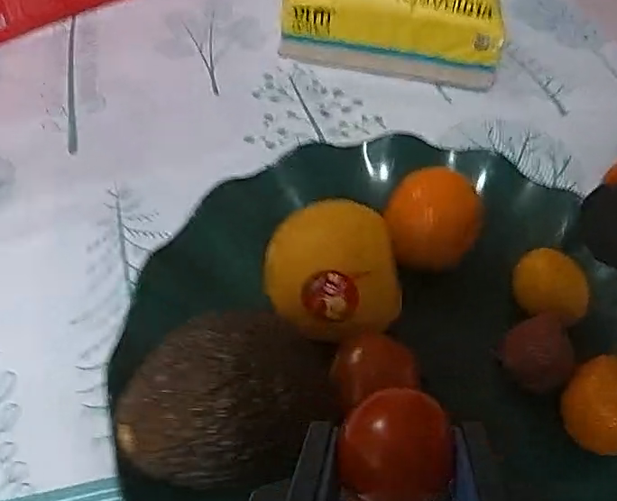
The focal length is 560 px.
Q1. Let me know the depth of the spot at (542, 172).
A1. The spot at (542, 172) sits about 289mm away.

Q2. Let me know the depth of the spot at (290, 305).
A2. The spot at (290, 305) sits about 196mm away.

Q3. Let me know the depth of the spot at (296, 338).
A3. The spot at (296, 338) sits about 171mm away.

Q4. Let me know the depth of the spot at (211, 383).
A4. The spot at (211, 383) sits about 155mm away.

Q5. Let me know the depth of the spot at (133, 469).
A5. The spot at (133, 469) sits about 169mm away.

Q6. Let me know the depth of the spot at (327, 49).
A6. The spot at (327, 49) sits about 324mm away.

